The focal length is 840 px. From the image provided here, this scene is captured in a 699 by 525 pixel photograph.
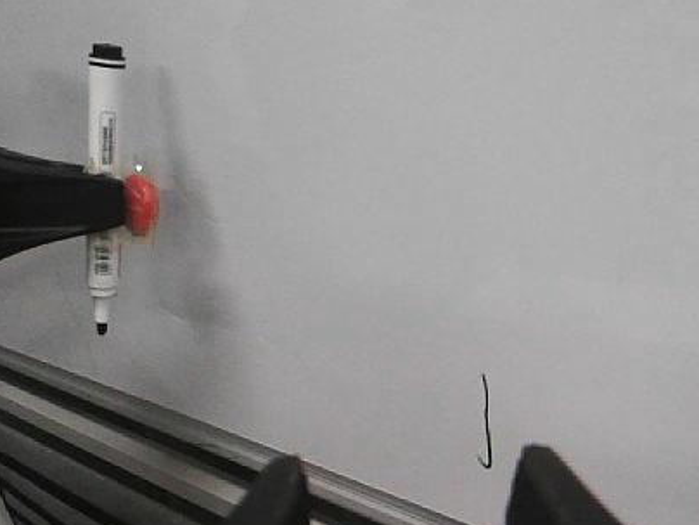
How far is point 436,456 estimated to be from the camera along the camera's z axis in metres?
0.392

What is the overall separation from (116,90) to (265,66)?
7.0 centimetres

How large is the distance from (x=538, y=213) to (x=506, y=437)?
4.27 inches

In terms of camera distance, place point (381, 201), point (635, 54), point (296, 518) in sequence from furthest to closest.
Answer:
1. point (381, 201)
2. point (635, 54)
3. point (296, 518)

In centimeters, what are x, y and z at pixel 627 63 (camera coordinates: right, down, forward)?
(8.5, -6.1, 25.7)

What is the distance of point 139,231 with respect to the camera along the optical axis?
1.304 ft

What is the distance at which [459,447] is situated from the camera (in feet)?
1.240

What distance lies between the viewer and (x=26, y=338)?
65.2cm

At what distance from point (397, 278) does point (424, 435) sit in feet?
0.266

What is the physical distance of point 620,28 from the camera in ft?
0.834

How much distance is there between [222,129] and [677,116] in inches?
8.51

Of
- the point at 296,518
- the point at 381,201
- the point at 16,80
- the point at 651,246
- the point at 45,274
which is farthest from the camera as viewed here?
the point at 45,274

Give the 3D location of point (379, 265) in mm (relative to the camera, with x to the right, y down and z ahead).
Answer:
(13, 2, 365)

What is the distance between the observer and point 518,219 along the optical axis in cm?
30.6

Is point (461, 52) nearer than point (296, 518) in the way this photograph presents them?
No

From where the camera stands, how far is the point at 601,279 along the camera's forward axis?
0.960ft

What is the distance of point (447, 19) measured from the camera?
0.294 meters

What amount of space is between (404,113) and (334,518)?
0.258 meters

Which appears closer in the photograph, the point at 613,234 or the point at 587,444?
the point at 613,234

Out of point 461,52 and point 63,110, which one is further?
point 63,110

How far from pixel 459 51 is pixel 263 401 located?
0.811 feet

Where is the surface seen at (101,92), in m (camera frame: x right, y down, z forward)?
(-0.107, -0.073, 0.380)

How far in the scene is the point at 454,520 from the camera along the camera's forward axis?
402mm
